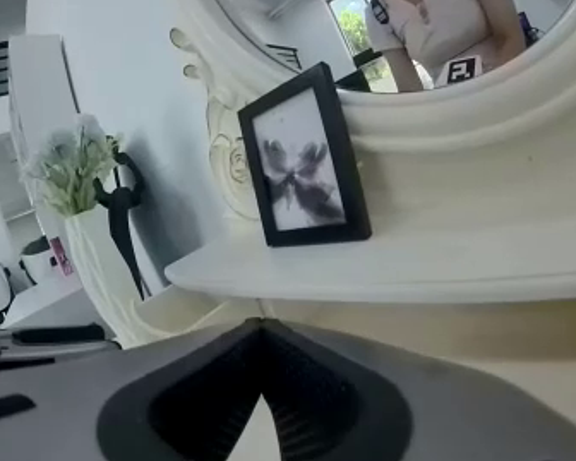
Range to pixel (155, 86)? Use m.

About 0.45 m.

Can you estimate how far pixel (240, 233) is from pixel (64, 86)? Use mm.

1215 mm or so.

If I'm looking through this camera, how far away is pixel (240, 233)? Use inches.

It's 16 in away.

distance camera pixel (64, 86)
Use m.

Approximately 0.82 m.

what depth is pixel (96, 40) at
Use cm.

Approximately 55 cm.

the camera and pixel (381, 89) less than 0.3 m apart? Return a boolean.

true

